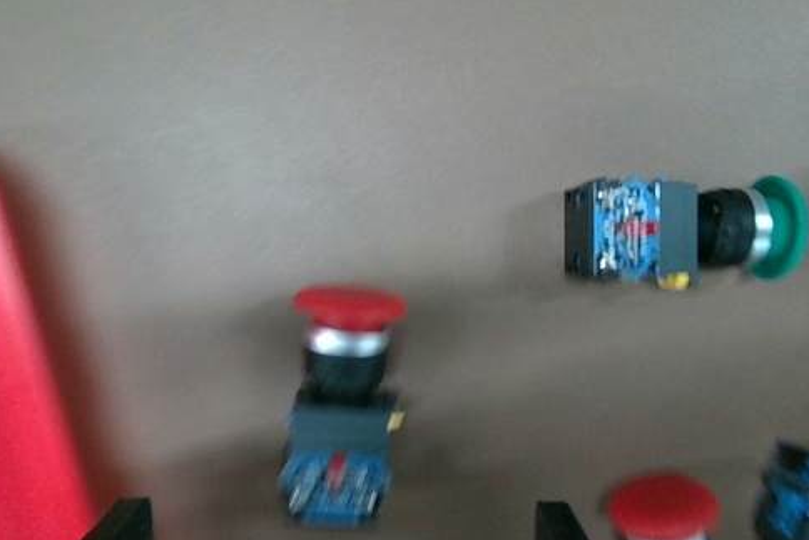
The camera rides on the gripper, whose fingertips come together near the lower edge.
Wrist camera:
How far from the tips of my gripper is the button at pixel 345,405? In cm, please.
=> 6.4 cm
